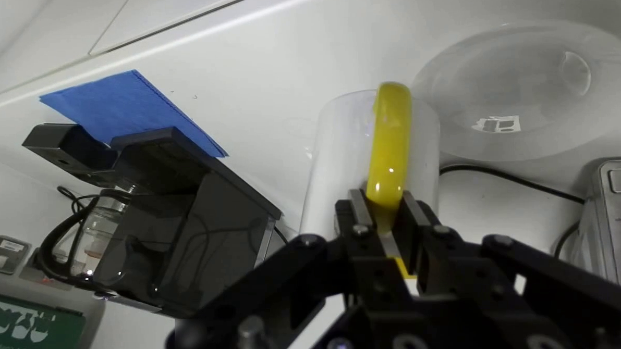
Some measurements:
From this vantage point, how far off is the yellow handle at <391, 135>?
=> approx. 0.158 m
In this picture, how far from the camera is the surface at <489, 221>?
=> approx. 0.584 m
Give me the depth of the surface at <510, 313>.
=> approx. 0.081 m
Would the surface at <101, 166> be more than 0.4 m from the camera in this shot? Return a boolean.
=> true
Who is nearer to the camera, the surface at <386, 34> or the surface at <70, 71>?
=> the surface at <386, 34>
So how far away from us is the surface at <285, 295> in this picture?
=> approx. 0.102 m
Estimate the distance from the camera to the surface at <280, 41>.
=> approx. 0.351 m
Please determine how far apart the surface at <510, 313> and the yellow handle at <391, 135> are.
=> approx. 0.092 m
